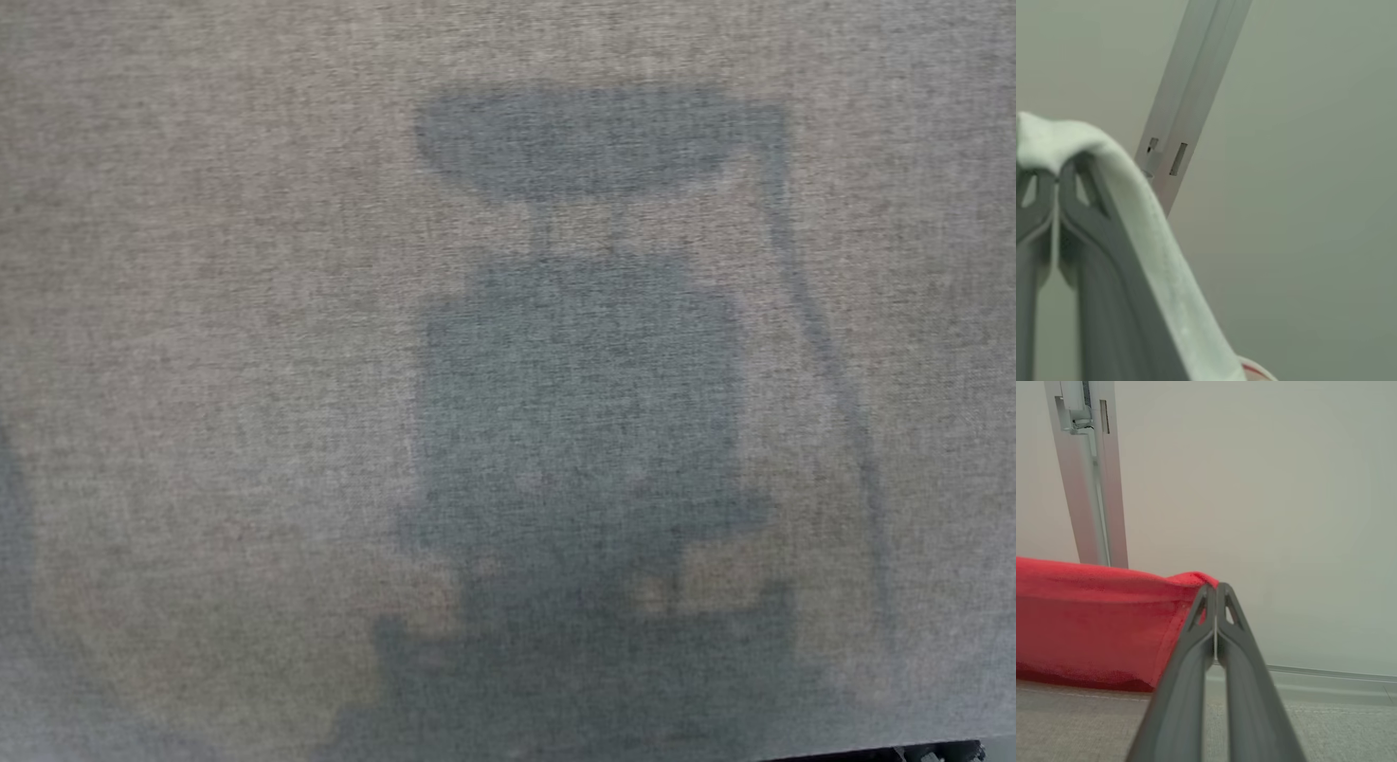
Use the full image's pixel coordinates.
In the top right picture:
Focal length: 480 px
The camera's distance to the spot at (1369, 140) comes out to 0.623m.
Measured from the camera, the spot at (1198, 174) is 0.502m away.
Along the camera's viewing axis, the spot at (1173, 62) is 0.430m out.
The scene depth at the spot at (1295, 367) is 0.716m.
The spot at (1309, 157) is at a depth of 0.579m.
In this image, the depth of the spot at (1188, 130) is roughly 0.471m.
